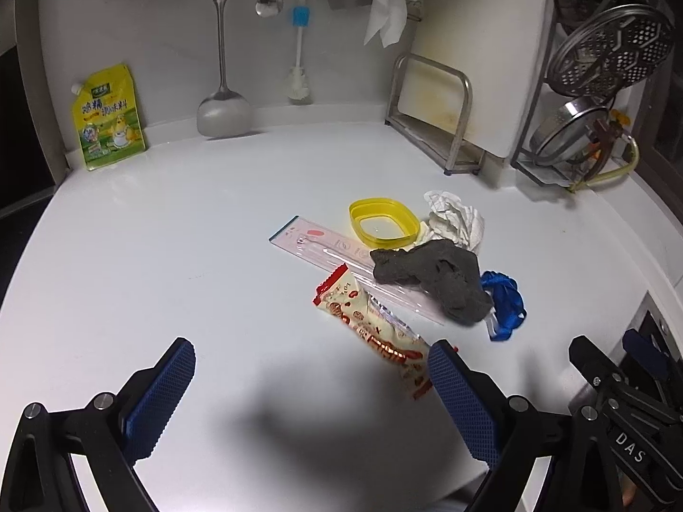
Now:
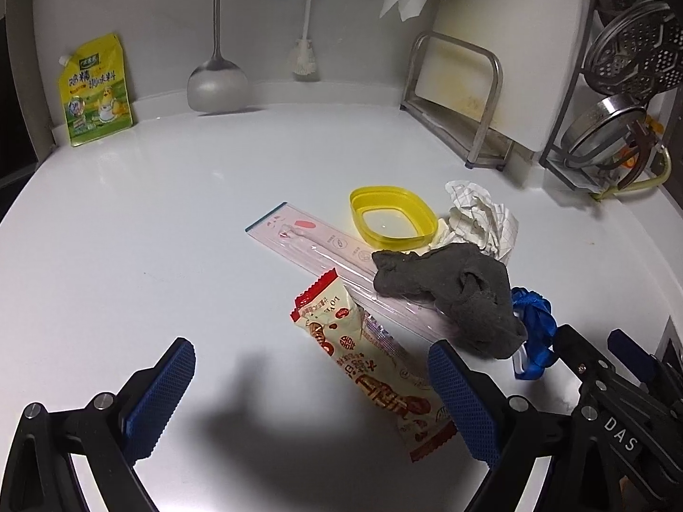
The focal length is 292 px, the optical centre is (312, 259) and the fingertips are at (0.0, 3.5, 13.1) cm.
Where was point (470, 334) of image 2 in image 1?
[447, 303]
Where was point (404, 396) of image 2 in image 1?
[402, 350]
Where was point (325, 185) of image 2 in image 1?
[326, 196]
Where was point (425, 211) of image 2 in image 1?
[409, 216]
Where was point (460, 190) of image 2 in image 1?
[436, 198]
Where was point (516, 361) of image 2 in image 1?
[489, 327]
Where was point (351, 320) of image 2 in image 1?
[360, 299]
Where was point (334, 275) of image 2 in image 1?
[345, 268]
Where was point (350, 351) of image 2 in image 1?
[361, 320]
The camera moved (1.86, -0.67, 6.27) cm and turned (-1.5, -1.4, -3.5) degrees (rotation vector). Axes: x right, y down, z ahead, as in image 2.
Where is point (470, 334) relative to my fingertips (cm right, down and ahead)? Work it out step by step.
Match in image 1: (447, 303)
Lens distortion: too large to triangulate
Depth by eye ≈ 14.1 cm
Right of the camera ≈ 8.8 cm
Down from the camera ≈ 4.2 cm
From the fingertips = (right, down, depth) - fingertips = (8.8, 4.2, 14.1) - (0.0, 3.5, 13.1) = (8.8, 0.7, 1.0) cm
Is that point where the fingertips would close? no
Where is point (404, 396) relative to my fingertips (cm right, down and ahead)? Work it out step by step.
Match in image 1: (402, 350)
Lens distortion: too large to triangulate
Depth by eye ≈ 13.3 cm
Right of the camera ≈ 4.7 cm
Down from the camera ≈ 7.0 cm
From the fingertips = (right, down, depth) - fingertips = (4.7, 7.0, 13.3) - (0.0, 3.5, 13.1) = (4.7, 3.5, 0.2) cm
Is that point where the fingertips would close? no
